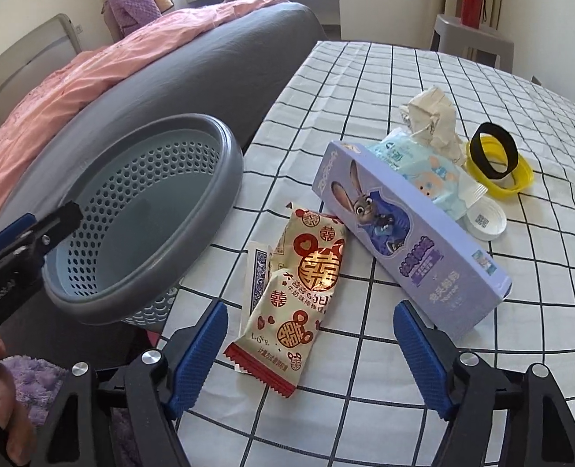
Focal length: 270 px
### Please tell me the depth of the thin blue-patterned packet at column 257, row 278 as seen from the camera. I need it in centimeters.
16.9

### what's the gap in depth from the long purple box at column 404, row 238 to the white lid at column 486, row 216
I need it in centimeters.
3.8

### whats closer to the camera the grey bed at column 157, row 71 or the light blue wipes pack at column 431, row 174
light blue wipes pack

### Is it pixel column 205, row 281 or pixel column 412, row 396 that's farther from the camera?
pixel column 205, row 281

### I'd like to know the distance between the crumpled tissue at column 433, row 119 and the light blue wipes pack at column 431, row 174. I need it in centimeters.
4.3

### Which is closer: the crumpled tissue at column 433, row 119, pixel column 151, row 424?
pixel column 151, row 424

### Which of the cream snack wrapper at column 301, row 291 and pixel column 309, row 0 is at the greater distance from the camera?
pixel column 309, row 0

